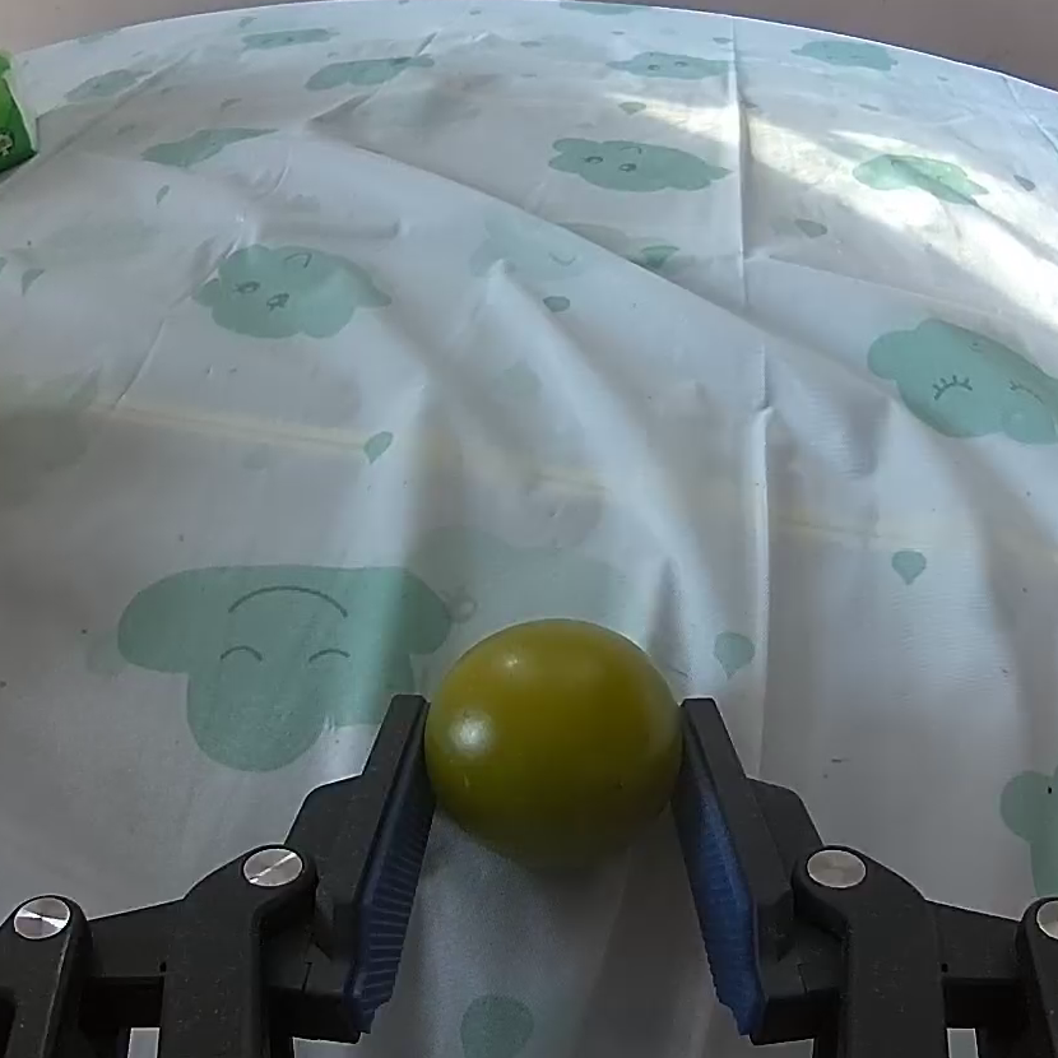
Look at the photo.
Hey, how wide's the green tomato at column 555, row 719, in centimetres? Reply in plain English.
In reality, the green tomato at column 555, row 719 is 3.4 centimetres wide.
